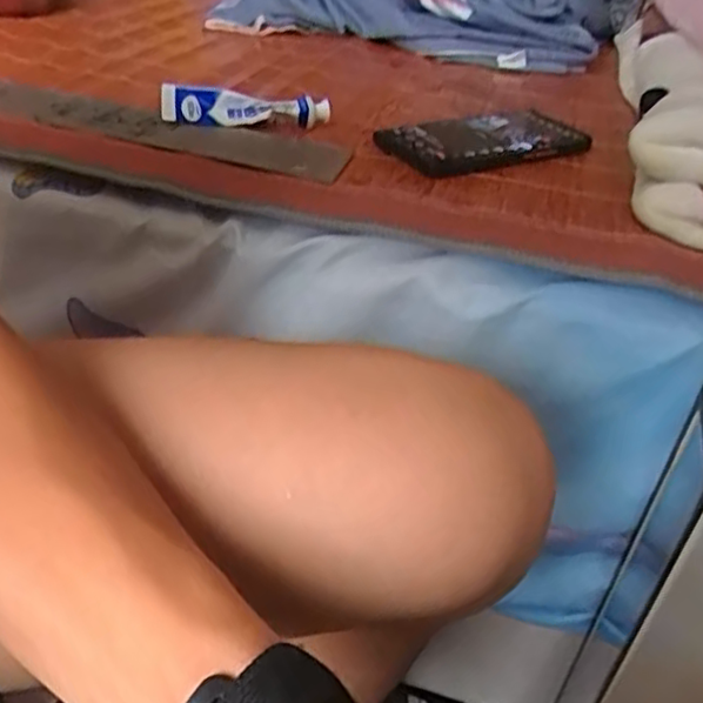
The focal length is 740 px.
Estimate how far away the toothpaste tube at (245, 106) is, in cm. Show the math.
Edge pixels: (160, 102), (330, 117)
Real size across the view ~ 13.3 cm
Size in pixels = sqrt((330 - 160)**2 + (117 - 102)**2) = 171 px
Depth = focal length * real size / size in pixels = 740 * 13.3 / 171 = 57.6 cm
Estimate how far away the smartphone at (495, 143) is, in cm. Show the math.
Edge pixels: (390, 154), (582, 131)
Real size across the view ~ 15.1 cm
Size in pixels = sqrt((582 - 390)**2 + (154 - 131)**2) = 193 px
Depth = focal length * real size / size in pixels = 740 * 15.1 / 193 = 57.9 cm
